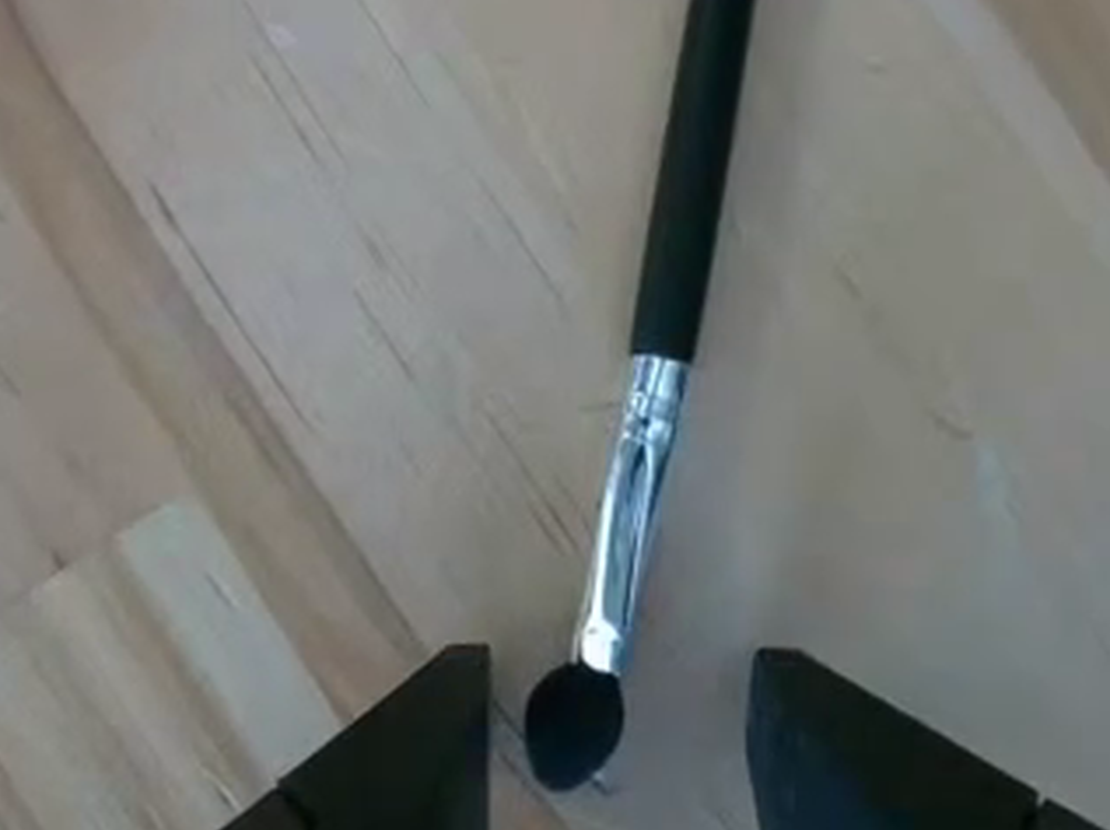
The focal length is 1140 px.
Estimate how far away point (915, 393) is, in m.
0.11
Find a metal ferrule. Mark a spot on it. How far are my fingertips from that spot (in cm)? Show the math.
Where the fingertips would meet: pixel (633, 722), depth ≈ 11.0 cm
Metal ferrule: pixel (656, 376), depth ≈ 10.7 cm
Forward = object depth - fingertip depth = 10.7 - 11.0 = -0.3 cm
Right of the fingertips ≈ 0.2 cm
Down from the fingertips ≈ -3.3 cm
Straight-line distance = √(forward² + right² + down²) = √((-0.3)² + 0.2² + (-3.3)²) = 3.3 cm
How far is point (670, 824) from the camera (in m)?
0.11
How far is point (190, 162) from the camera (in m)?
0.11
